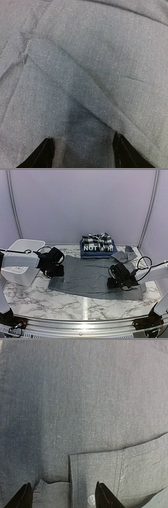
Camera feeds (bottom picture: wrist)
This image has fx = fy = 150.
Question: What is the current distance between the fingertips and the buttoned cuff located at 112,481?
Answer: About 6.1 centimetres.

